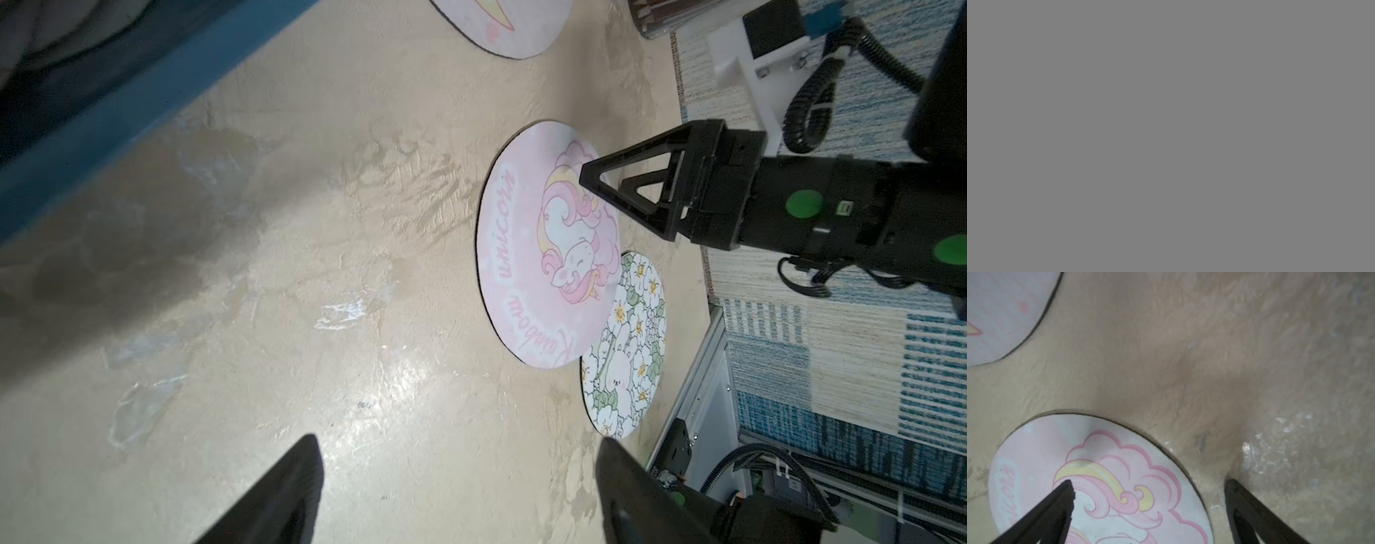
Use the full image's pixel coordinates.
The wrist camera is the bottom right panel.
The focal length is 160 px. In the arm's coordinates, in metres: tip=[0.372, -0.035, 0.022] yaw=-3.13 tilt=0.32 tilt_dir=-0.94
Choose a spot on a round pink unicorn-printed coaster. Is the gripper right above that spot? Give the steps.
Round pink unicorn-printed coaster: at (1121, 457)
Going straight down, the gripper lands at: (1153, 478)
Error right in the picture ≈ -0.022 m
Error up in the picture ≈ 0.012 m
Picture right, in the arm's axes = (cos(yaw), sin(yaw)) = (cos(-3.13), sin(-3.13)) = (-1.000, -0.012)
Picture up, in the arm's axes = (-sin(yaw), cos(yaw)) = (0.012, -1.000)
Move = error right · picture right + error up · picture up = -0.022 · (-1.000, -0.012) + 0.012 · (0.012, -1.000) = (0.022, -0.012) m
New position = tip + move = (0.372, -0.035) + (0.022, -0.012) = (0.394, -0.047) m
Distance to move = √(0.022² + (-0.012)²) = 0.025 m
Lined up (within 0.02 m)? 0.025 ≥ 0.02, so no
